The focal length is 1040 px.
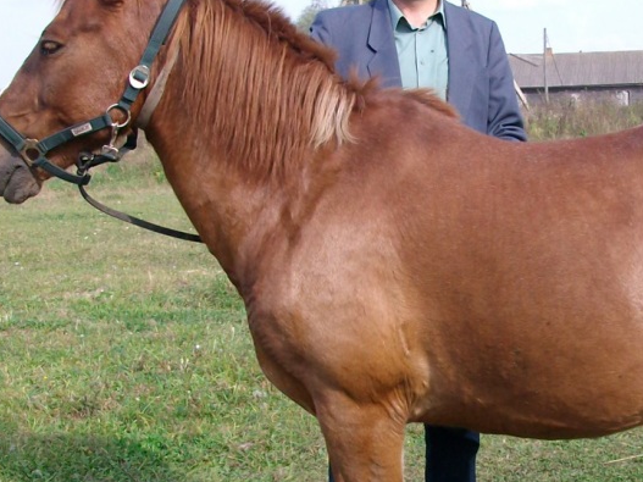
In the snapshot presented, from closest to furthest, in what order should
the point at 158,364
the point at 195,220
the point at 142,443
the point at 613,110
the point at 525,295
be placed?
the point at 525,295
the point at 195,220
the point at 142,443
the point at 158,364
the point at 613,110

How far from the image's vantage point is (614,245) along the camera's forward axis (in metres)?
3.13

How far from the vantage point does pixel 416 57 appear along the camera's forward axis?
4.21 metres

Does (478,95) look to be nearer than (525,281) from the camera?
No

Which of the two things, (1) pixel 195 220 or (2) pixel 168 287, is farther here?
(2) pixel 168 287

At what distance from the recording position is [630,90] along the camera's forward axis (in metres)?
52.0

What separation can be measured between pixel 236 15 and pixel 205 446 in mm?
3164

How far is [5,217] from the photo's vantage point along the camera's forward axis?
18690 mm

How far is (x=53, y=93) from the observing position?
365 centimetres

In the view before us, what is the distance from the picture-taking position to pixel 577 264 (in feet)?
10.3

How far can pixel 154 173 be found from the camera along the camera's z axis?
77.5 feet

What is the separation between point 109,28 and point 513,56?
52.0m

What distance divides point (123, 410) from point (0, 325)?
2820 millimetres

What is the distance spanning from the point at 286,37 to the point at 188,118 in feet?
1.45

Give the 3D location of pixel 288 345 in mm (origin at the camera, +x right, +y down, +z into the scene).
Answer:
(-103, 341, 3408)

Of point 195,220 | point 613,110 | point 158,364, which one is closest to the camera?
point 195,220

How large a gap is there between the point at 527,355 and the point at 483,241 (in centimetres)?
39

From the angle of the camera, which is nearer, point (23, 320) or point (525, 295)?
point (525, 295)

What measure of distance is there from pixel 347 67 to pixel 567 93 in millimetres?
52225

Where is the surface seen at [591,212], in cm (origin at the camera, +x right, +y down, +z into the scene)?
(84, -9, 318)

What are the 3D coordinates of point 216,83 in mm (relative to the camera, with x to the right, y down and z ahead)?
(-352, -538, 3665)

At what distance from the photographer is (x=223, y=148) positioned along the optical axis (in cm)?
367

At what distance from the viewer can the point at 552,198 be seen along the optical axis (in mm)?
3246
